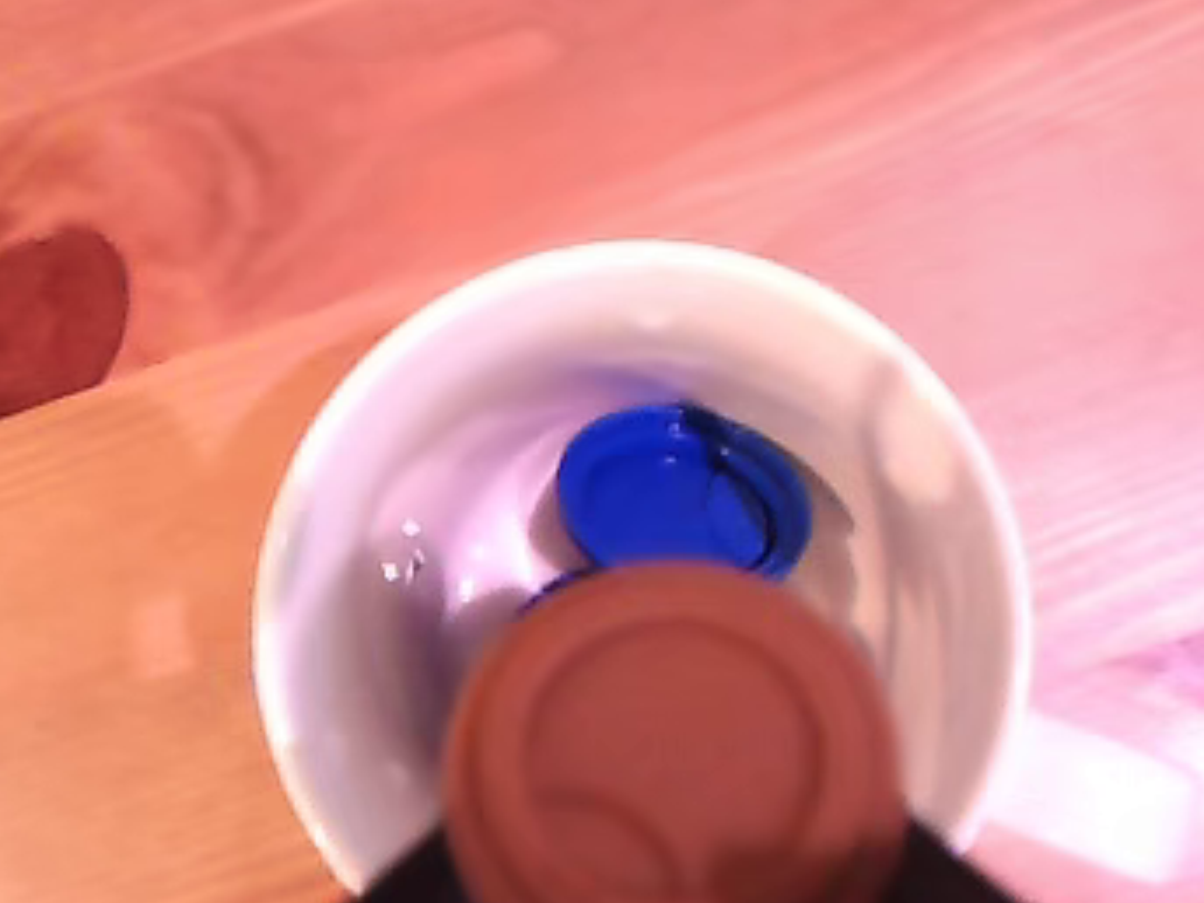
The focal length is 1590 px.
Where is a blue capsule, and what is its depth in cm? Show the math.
Position in the image: (680, 495)
Edge pixels: (554, 479), (809, 494)
Apparent size = √((809 − 554)² + (494 − 479)²) = 255 px
Actual size ≈ 3.8 cm
Distance = focal length × actual size ÷ apparent size = 1590 × 3.8 ÷ 255 = 23.7 cm
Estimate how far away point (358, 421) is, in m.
0.177
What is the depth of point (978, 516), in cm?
17.3
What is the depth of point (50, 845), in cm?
25.4
